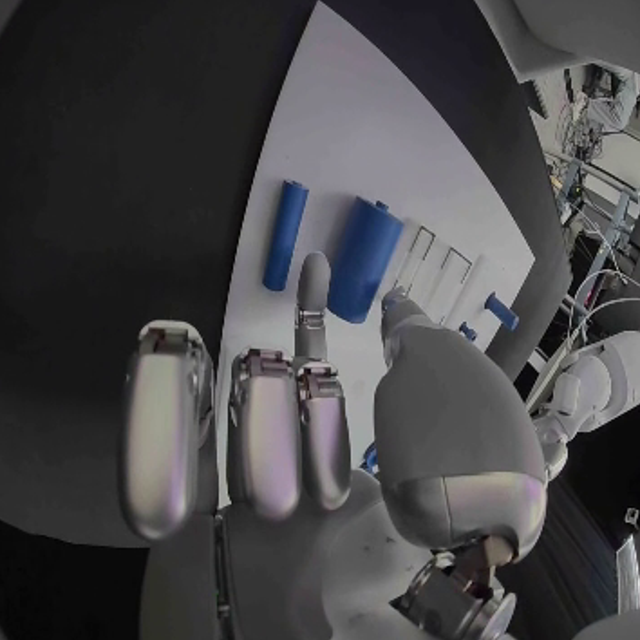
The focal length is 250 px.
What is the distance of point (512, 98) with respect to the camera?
148mm

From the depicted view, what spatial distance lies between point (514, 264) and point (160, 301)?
38.7 centimetres

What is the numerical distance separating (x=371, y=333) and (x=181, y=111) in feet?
0.627

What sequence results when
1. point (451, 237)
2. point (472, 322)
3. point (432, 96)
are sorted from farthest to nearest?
point (472, 322) > point (451, 237) > point (432, 96)

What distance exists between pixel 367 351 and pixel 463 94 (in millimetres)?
196

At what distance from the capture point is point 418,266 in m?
0.182

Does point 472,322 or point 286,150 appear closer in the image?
point 286,150

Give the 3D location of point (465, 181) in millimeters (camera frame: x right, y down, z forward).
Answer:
(122, -97, 173)

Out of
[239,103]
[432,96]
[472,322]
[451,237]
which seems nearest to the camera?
[239,103]

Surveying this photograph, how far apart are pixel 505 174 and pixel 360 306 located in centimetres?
20.1

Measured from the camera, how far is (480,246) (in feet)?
0.707

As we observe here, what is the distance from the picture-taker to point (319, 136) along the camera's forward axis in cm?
12.3

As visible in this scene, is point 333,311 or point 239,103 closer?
point 239,103

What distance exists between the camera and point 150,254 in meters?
0.121

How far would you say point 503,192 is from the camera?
19.6 centimetres

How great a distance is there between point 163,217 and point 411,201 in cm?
16.3

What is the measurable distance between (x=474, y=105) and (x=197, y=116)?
0.198m

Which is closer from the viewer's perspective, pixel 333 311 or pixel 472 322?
pixel 333 311

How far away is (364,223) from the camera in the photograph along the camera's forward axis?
132 millimetres

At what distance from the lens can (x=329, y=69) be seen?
0.106m

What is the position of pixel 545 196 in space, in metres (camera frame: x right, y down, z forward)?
(0.309, -0.145, 0.231)

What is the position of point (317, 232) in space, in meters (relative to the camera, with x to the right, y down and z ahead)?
(-0.002, -0.045, 0.152)

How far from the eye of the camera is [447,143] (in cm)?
15.1
